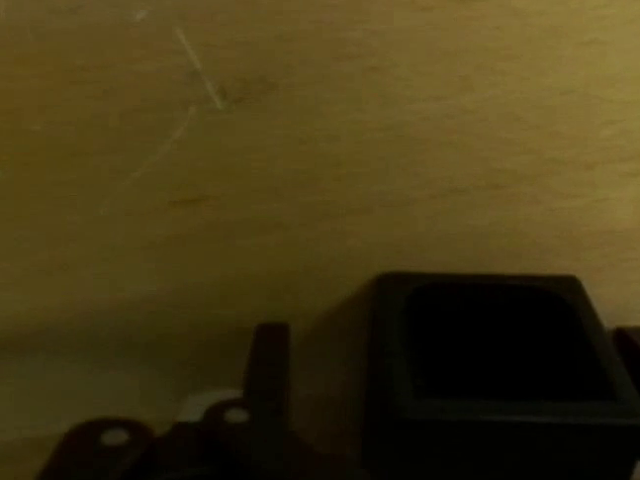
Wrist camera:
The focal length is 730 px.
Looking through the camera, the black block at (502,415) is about 126 mm away.
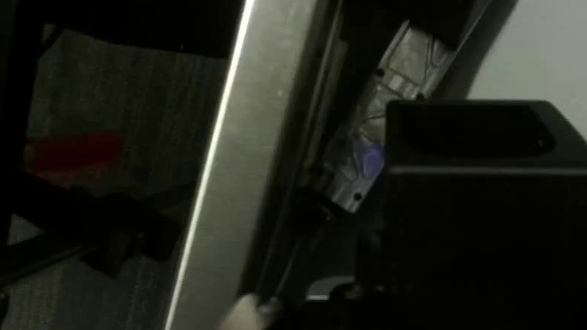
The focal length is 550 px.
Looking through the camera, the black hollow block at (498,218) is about 112 mm away.
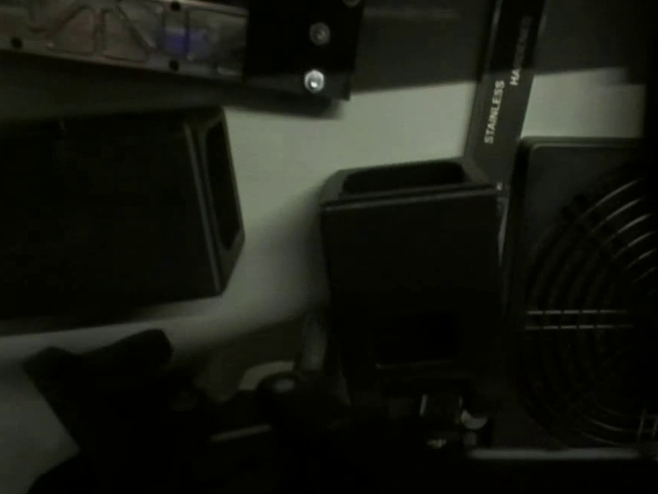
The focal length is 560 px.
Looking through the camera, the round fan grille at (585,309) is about 191 mm away.
